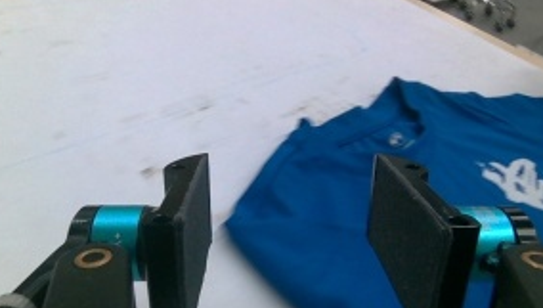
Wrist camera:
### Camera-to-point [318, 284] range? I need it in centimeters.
18.9 centimetres

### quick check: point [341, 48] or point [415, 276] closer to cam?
point [415, 276]

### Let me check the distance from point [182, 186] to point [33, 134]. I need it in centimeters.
18.5 centimetres

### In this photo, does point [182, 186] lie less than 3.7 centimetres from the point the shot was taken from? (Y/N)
N

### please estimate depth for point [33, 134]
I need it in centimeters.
23.2 centimetres

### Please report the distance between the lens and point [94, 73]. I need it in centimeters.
29.2 centimetres

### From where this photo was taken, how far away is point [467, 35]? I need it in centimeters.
55.1 centimetres

